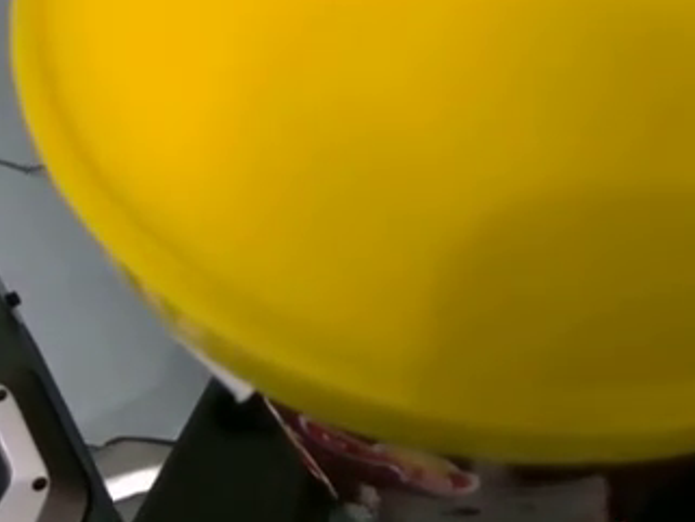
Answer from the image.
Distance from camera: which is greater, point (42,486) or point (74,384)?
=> point (74,384)
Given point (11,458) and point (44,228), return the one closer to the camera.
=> point (11,458)
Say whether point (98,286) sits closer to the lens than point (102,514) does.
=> nope
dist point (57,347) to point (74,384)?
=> 8 cm
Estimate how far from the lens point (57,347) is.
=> 125 cm
